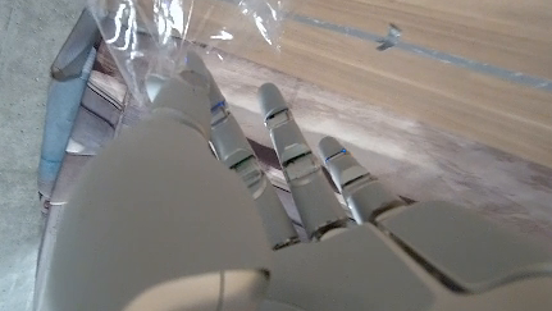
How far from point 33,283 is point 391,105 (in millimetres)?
1245

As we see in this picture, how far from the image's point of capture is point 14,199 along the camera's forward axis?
748 millimetres

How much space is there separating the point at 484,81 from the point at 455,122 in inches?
6.70

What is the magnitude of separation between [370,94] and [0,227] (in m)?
1.051

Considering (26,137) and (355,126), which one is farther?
(26,137)

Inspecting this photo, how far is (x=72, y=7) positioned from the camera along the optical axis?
0.739 m

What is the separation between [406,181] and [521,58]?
0.995ft

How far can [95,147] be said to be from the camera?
2.557 feet

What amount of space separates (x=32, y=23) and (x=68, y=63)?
114 millimetres

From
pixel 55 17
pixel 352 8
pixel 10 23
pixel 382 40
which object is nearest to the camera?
pixel 352 8

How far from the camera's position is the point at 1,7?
1.953ft

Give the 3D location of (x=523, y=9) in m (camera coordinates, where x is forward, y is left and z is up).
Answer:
(0.216, -0.156, 0.086)

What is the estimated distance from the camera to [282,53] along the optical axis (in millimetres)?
507

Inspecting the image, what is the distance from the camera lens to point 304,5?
12.58 inches

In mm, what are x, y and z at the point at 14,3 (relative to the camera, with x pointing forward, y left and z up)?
(614, 623, 335)

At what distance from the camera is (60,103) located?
0.746 metres

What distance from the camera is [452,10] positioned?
242 millimetres

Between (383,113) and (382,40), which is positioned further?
(383,113)

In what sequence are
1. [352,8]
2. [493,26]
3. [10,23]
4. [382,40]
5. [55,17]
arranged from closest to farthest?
[493,26]
[352,8]
[382,40]
[10,23]
[55,17]

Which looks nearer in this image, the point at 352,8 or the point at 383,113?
the point at 352,8

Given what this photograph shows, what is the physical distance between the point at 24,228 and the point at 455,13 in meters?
1.149

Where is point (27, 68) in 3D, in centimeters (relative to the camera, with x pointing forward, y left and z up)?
(68.0, 65.9, 21.3)

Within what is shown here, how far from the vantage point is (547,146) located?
1.410 ft
